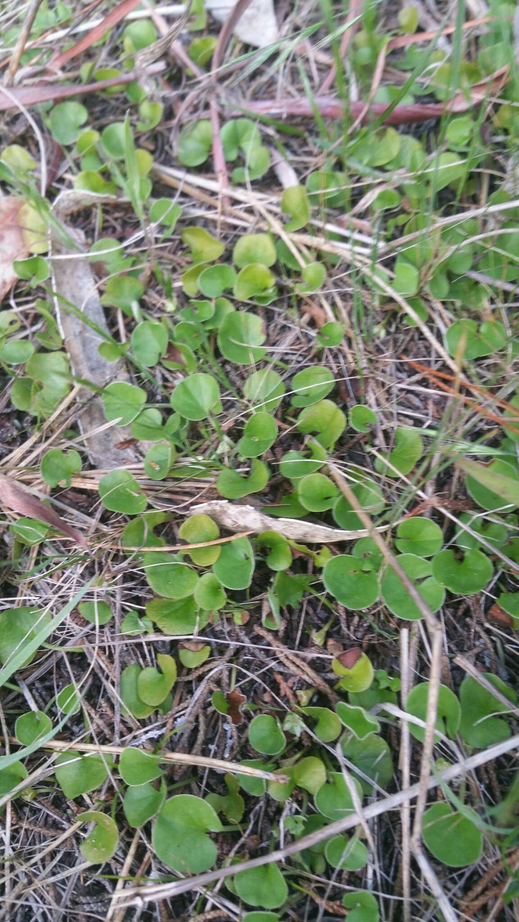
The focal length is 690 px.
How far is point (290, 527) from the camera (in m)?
0.216
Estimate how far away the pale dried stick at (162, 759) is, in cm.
20.2
